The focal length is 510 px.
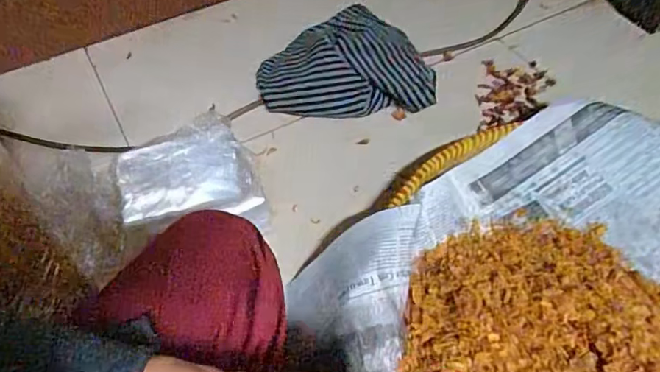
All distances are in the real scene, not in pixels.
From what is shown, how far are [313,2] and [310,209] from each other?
1.381ft

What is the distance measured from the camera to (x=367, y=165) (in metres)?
0.648

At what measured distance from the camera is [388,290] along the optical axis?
1.608 ft

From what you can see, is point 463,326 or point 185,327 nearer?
point 185,327

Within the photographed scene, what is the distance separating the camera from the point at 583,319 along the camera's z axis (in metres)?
0.479

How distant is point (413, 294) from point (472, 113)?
289 millimetres

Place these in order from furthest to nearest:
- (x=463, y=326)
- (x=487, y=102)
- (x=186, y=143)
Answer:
(x=487, y=102), (x=186, y=143), (x=463, y=326)

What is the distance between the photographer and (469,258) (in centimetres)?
54.8

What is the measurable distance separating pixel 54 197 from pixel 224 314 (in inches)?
11.92

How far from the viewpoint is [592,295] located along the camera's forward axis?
48.3 cm

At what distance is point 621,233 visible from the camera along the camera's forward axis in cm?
58.4

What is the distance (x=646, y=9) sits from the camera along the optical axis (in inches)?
32.11

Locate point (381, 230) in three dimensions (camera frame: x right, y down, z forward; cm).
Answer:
(5.0, 4.4, 50.7)

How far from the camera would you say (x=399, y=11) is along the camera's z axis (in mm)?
920

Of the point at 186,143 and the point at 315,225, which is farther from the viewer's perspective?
the point at 315,225

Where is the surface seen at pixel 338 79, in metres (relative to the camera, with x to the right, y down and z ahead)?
(0.010, -0.146, 0.703)

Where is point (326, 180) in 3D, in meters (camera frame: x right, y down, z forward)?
(-0.006, -0.007, 0.641)

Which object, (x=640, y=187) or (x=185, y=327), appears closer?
(x=185, y=327)

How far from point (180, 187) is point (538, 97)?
0.517 meters

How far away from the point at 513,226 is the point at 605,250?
0.315ft

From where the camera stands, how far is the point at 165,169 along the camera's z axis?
511 millimetres

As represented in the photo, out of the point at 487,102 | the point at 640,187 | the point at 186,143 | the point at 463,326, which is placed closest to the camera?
the point at 463,326

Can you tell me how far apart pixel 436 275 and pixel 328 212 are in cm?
14.8
